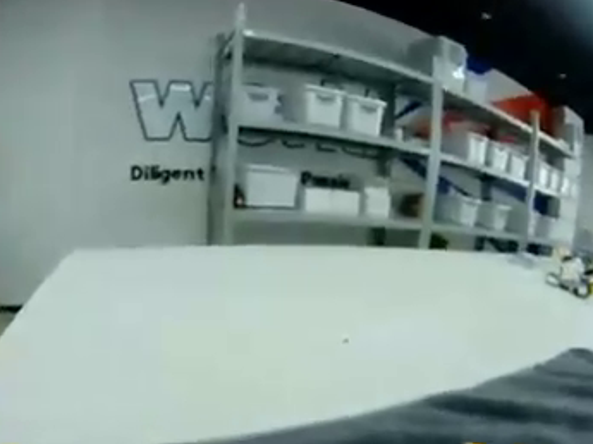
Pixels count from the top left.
The point at (85,100) has a depth from the camera of two hundred fourteen centimetres.
The distance from the camera to the point at (134,4) is two hundred seventeen centimetres.
In camera coordinates, the point at (83,384) has a depth of thirty centimetres.
